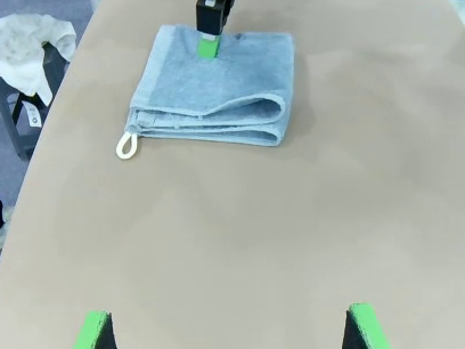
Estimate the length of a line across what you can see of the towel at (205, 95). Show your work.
Real size ≈ 18.1 cm
Endpoints: (136, 91), (291, 100)
Size in pixels = sqrt((291 - 136)^2 + (100 - 91)^2) = 155 px
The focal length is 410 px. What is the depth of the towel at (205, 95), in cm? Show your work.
Distance = focal length * real size / size in pixels = 410 * 18.1 / 155 = 47.9 cm
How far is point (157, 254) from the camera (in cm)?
36.3
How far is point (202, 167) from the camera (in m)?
0.412
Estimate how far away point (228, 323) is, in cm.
33.0
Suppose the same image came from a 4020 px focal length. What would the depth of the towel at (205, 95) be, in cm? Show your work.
Distance = focal length * real size / size in pixels = 4020 * 18.1 / 155 = 469.4 cm
